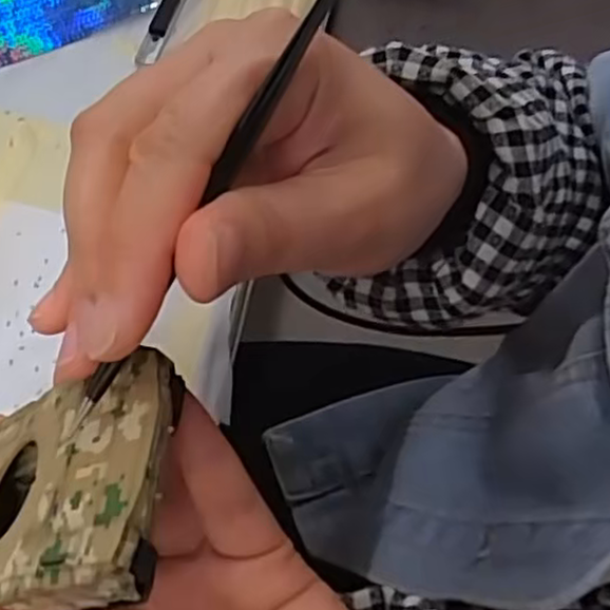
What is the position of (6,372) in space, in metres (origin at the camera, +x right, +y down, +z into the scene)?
(-0.112, 0.025, 0.271)

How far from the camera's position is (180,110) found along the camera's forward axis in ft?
0.487

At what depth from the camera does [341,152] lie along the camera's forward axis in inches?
7.06

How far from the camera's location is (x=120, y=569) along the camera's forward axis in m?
0.140

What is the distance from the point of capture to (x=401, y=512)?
363mm

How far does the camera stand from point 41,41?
362 millimetres

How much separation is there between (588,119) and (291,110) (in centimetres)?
22.4

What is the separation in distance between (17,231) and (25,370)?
6.5 cm

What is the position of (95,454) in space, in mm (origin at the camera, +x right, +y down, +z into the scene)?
(-44, 30, 156)

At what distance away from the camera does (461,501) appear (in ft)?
1.122

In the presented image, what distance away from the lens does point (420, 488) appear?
367 mm

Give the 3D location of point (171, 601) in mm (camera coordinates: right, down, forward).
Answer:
(-37, 76, 210)

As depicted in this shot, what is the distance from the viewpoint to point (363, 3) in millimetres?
1722

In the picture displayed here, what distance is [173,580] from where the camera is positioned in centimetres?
21.0
